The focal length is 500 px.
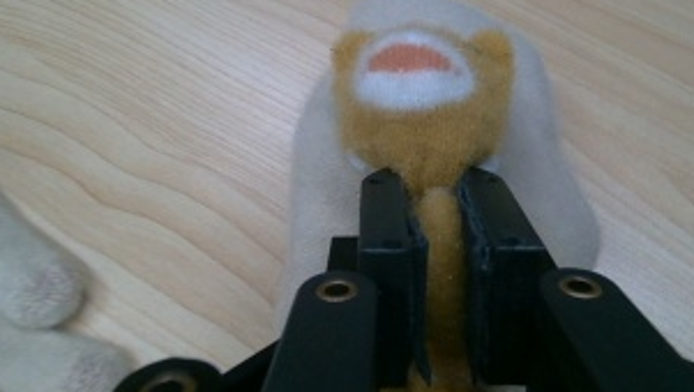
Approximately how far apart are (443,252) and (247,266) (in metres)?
0.10

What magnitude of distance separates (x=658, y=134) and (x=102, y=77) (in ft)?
0.77

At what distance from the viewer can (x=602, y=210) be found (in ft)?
0.60

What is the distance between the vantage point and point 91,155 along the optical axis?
0.20 m

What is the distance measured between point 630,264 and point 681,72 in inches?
3.80

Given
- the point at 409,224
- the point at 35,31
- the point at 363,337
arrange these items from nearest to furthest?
the point at 363,337 → the point at 409,224 → the point at 35,31

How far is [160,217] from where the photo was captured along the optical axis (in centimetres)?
19.1

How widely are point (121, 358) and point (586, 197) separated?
0.17 m

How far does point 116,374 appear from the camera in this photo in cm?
16.8

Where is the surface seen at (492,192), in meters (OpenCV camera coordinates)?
(0.028, -0.001, 0.095)

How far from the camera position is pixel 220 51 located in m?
0.22

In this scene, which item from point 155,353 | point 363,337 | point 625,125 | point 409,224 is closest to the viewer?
point 363,337

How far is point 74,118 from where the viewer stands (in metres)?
0.21

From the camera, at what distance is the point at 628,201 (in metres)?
0.18

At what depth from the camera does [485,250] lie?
0.258 feet

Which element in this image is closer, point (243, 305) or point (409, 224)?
point (409, 224)

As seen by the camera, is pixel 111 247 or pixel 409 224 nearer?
pixel 409 224

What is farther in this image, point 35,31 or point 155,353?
point 35,31

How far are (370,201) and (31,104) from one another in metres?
0.18

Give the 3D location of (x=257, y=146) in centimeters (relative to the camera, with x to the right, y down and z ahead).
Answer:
(-3.5, -2.0, 20.1)

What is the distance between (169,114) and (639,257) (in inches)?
7.51

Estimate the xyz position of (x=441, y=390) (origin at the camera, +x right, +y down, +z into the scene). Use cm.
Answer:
(1.8, 3.6, 9.2)

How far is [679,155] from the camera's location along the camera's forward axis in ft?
0.63
